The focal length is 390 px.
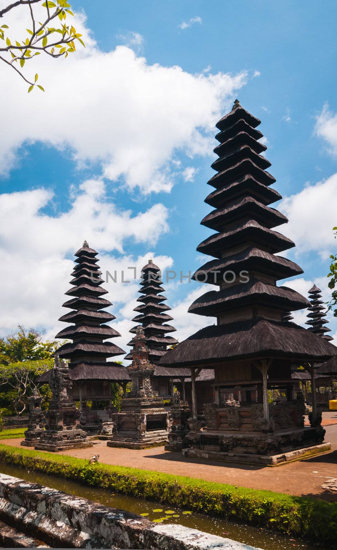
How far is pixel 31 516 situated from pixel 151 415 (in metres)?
16.6

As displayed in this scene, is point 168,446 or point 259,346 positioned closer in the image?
point 259,346

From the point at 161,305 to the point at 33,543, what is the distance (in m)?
33.0

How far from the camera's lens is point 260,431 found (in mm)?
13266

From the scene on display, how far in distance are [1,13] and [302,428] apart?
15.8 meters

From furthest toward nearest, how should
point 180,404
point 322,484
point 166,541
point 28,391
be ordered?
point 28,391, point 180,404, point 322,484, point 166,541

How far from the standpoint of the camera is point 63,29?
4.55 metres

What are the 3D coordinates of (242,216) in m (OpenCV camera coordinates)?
(3.30, -2.63, 17.28)

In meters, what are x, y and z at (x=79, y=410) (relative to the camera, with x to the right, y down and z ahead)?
(-5.36, 8.21, 23.25)

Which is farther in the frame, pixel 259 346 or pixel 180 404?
pixel 180 404

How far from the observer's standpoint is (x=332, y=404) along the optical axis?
34.4 metres

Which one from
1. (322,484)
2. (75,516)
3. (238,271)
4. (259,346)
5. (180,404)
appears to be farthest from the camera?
(180,404)

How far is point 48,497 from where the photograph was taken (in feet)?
13.1

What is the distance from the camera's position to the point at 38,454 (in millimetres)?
15234

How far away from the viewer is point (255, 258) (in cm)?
1541

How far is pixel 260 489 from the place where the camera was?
8922mm

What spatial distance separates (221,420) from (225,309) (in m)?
4.47

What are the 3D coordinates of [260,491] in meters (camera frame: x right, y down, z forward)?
(1.93, 4.57, 8.11)

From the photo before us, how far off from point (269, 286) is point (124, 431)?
35.5 ft

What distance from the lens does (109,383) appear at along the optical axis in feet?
95.9

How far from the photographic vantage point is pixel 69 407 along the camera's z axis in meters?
21.0

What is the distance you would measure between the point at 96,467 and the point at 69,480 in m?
1.45

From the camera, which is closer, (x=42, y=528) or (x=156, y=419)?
(x=42, y=528)
